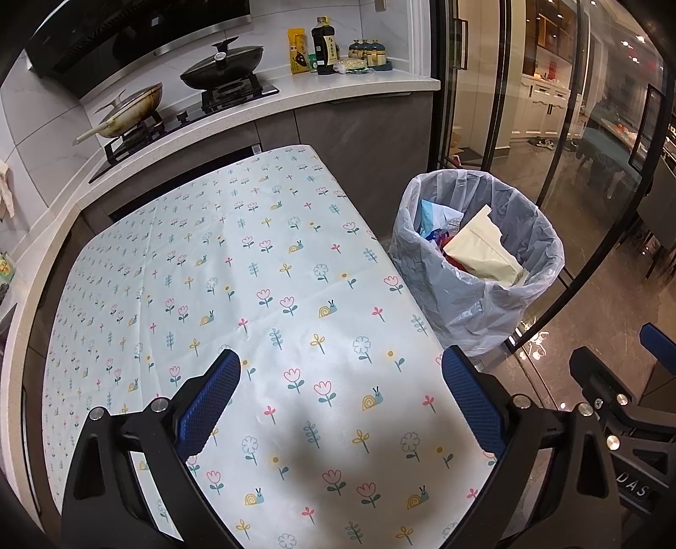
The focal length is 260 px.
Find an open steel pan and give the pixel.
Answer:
(131, 112)

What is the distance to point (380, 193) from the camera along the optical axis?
1.022m

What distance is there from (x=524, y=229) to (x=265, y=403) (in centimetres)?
44.8

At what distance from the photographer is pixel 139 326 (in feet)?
0.873

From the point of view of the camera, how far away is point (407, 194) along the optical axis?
0.346 metres

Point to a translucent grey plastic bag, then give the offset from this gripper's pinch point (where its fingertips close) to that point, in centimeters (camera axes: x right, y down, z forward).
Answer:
(537, 262), offset (29.9, -5.3, 17.9)

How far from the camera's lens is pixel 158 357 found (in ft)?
0.781

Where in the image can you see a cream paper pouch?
(482, 249)

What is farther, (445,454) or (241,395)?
(241,395)

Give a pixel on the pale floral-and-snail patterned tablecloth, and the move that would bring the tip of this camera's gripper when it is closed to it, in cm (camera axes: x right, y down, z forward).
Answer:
(237, 270), offset (-12.4, -3.9, 17.2)

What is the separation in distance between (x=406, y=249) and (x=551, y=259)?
21.1 centimetres

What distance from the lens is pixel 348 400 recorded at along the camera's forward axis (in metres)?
0.201

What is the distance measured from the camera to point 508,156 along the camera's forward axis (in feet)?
5.785

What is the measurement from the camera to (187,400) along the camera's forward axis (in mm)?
70

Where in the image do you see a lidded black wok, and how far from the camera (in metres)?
(222, 74), 0.611 metres

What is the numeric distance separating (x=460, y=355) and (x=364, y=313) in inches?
6.07

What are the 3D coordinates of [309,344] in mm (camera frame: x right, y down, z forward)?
(-28, 66, 236)

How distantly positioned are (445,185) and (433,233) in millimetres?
86

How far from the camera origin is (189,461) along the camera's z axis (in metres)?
0.167

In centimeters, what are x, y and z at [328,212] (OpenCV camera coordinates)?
(-1.4, -8.4, 34.7)

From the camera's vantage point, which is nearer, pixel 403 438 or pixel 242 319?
pixel 403 438
